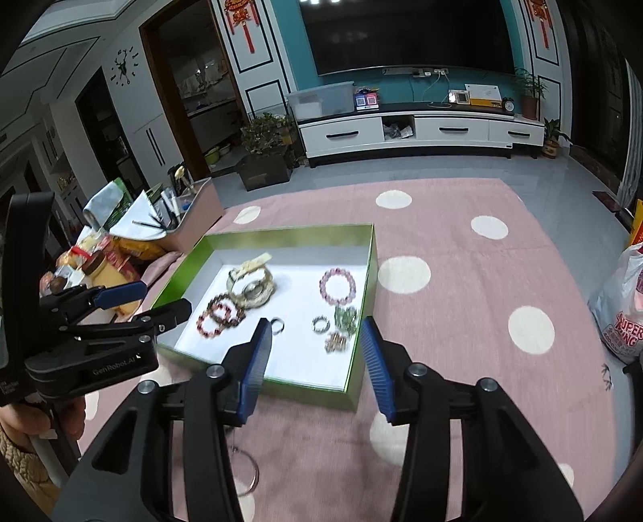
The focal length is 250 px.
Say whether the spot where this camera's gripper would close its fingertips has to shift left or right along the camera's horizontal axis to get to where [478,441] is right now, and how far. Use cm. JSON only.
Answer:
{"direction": "right", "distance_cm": 4.8}

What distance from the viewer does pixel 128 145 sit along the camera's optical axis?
213.3cm

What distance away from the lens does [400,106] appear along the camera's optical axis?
4.960 ft

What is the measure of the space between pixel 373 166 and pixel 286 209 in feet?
4.460

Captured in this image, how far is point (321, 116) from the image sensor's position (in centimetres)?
156.4

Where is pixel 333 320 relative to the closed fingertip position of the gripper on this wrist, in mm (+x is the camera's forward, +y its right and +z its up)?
(163, 18, -35)

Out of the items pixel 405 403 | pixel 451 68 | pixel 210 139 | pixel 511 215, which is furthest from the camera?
pixel 210 139

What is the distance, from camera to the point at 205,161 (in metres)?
2.538

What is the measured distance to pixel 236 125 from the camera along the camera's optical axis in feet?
10.786

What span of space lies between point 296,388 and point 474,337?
7.76 inches

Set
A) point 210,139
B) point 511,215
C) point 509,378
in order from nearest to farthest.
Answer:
point 509,378, point 511,215, point 210,139

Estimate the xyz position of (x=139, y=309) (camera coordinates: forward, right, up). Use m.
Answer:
(0.393, -0.356, -0.097)

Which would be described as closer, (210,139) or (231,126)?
(210,139)

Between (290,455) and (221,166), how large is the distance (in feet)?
10.273

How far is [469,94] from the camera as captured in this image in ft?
4.462

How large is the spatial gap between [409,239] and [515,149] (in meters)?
2.106

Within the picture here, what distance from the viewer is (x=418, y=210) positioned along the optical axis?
0.417m

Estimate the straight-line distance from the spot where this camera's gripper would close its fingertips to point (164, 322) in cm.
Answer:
10.6

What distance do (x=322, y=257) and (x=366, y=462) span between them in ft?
0.874

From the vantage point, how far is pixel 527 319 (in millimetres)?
213

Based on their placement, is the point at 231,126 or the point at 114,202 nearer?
the point at 114,202

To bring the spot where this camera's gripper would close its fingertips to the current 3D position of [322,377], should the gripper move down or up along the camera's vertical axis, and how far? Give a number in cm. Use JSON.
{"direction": "down", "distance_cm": 8.6}

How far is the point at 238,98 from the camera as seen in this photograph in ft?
5.761

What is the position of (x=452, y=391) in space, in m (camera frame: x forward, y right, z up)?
(0.070, 0.048, -0.047)

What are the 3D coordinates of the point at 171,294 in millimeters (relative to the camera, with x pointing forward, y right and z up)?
(311, -212, -49)

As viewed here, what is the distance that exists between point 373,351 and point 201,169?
296.6 centimetres

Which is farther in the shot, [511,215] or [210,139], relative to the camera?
[210,139]
